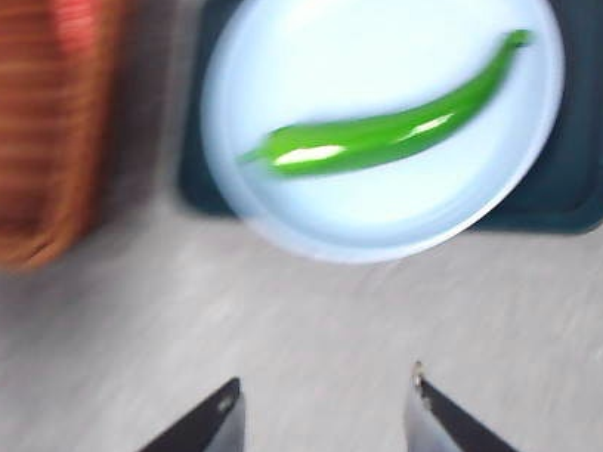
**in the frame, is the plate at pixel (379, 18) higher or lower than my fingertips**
Higher

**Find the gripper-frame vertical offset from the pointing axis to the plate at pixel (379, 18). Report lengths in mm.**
Up by 66 mm

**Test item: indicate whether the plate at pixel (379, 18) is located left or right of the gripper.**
Right

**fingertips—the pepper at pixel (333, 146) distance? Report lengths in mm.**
253 mm

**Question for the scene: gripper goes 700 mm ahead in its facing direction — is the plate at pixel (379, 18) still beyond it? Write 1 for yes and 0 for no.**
0

